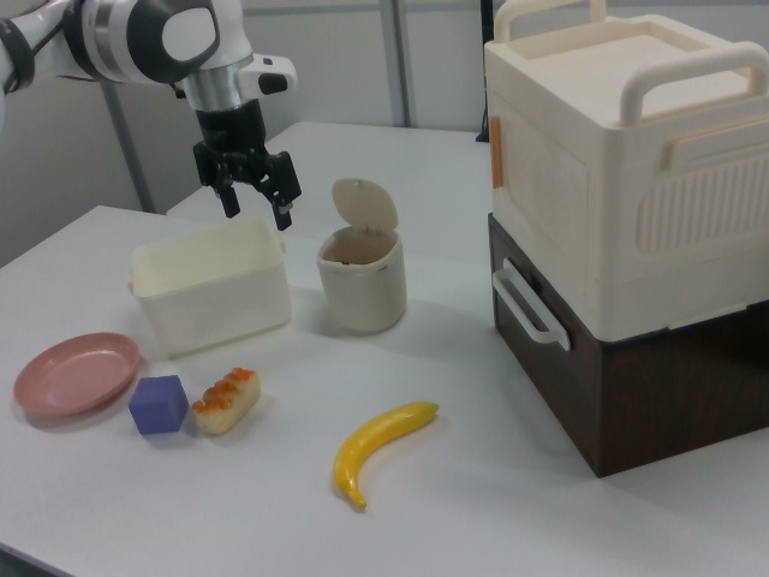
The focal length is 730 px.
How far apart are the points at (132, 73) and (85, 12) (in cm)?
7.3
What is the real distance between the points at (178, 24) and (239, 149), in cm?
17.8
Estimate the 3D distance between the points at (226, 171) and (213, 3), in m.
0.21
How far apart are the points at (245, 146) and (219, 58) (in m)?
0.11
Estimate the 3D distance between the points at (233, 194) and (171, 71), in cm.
25.8
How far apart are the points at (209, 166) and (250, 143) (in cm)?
10.6
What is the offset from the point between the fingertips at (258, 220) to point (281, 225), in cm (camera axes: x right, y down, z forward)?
3.5, 0.9, -3.6
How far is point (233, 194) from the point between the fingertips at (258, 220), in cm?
5.2
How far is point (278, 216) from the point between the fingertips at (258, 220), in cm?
5.5
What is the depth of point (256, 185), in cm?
89.2
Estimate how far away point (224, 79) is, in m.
0.81
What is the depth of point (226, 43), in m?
0.79
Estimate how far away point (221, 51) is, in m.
0.79
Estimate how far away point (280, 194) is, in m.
0.88
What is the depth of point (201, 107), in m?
0.83
